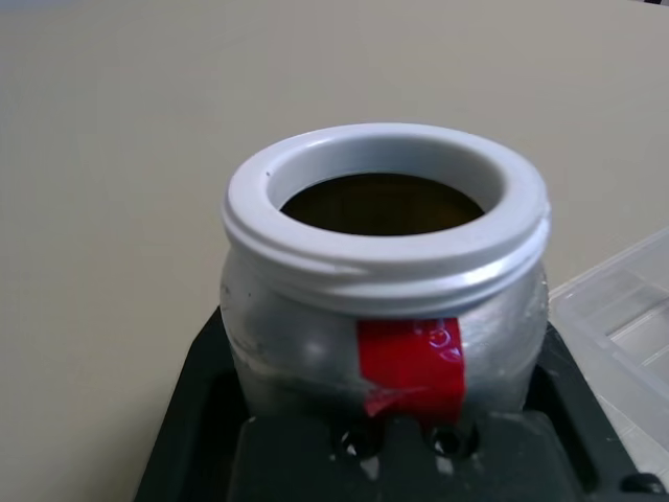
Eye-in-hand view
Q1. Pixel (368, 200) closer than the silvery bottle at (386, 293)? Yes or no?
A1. No

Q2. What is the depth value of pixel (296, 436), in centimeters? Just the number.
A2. 6.0

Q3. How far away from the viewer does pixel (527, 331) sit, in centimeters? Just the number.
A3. 7.2

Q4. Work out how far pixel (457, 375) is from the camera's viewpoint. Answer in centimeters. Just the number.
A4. 6.4

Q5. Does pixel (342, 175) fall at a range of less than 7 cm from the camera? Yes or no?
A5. No

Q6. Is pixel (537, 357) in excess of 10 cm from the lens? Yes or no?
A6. No

